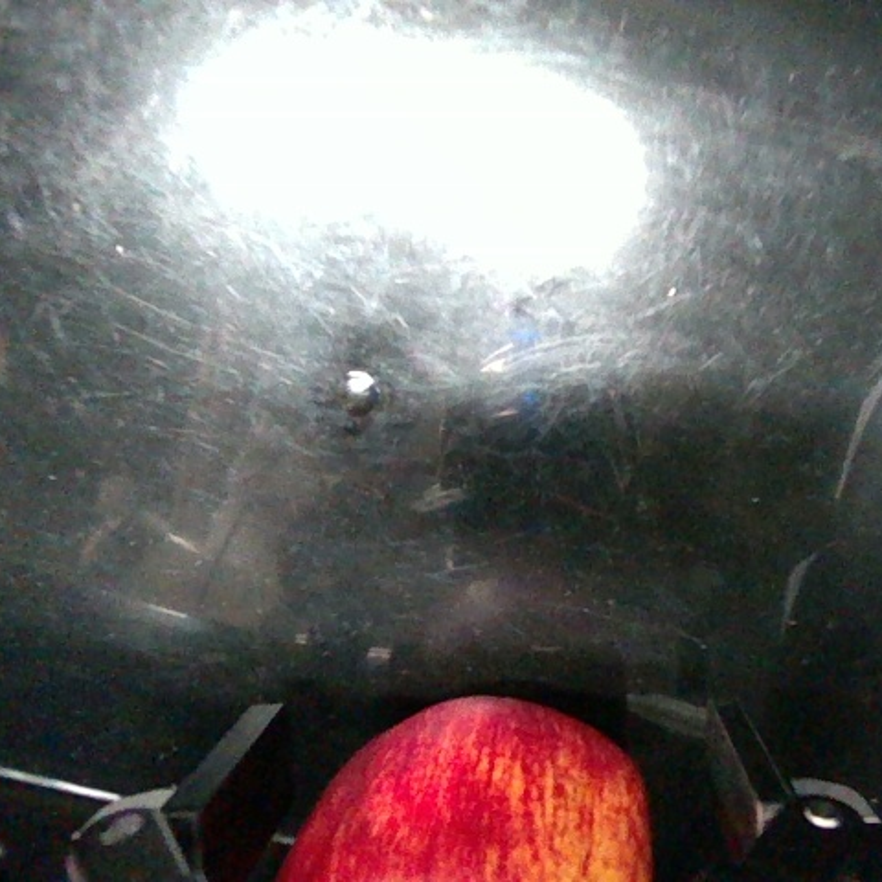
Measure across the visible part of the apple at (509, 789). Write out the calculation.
Real span ≈ 6.0 cm
Endpoints: (327, 789), (644, 789)
Span in the image = 644 − 327 = 317 px
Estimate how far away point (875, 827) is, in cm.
10.3
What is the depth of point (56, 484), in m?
0.151
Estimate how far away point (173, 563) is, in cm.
15.7
